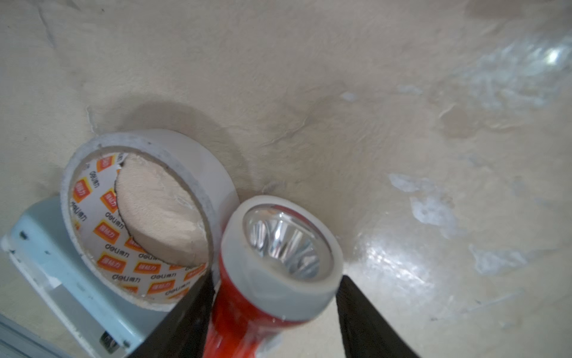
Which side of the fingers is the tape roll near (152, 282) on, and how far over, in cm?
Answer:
I'd say 7.4 cm left.
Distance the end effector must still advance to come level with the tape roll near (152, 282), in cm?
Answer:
I'd say 1.6 cm.
